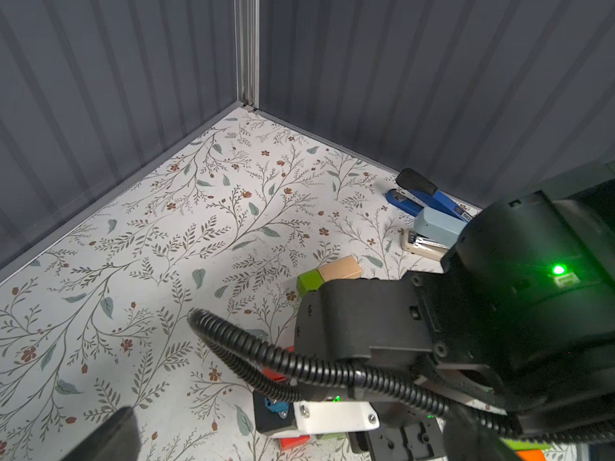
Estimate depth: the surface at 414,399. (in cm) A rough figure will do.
I'd say 15cm.

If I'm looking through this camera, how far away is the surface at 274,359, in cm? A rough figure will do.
Around 13cm.

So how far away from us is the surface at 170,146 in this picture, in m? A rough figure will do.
0.63m.

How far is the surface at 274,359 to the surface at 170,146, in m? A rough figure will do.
roughly 0.61m

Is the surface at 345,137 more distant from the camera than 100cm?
Nope

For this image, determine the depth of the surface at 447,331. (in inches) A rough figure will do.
Its depth is about 6in.

